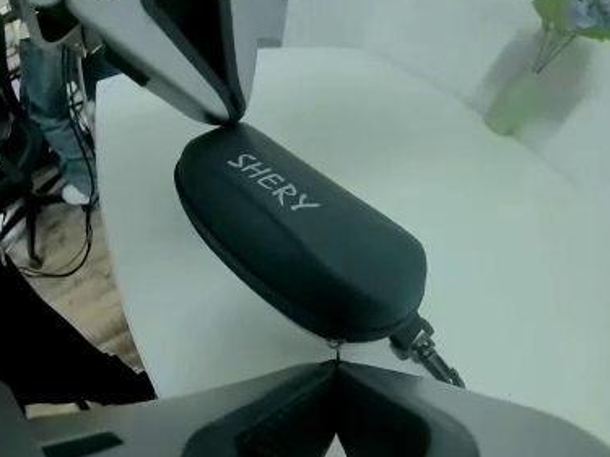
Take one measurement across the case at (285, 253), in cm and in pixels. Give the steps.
Actual size ≈ 7.2 cm
Edge pixels: (259, 293), (334, 182)
Size in the image = √((334 − 259)² + (293 − 182)²) = 134 px
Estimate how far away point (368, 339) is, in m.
0.12
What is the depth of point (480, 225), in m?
0.22
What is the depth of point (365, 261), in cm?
11.9
